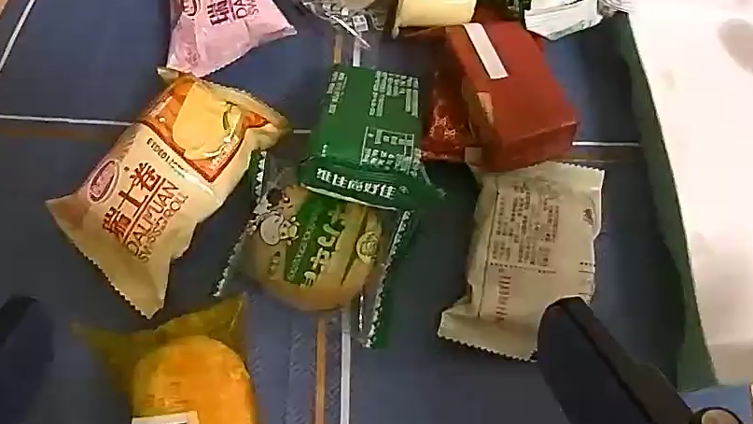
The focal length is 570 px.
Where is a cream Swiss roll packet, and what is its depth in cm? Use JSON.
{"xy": [165, 188], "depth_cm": 21.8}
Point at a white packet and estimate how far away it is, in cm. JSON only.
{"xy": [529, 253], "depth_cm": 20.4}
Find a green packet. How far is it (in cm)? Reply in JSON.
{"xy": [370, 141], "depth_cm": 20.7}
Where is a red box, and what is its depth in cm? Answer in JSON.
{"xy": [510, 94], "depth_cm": 22.1}
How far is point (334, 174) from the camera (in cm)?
20.6
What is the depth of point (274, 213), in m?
0.218
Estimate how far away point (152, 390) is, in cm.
16.8
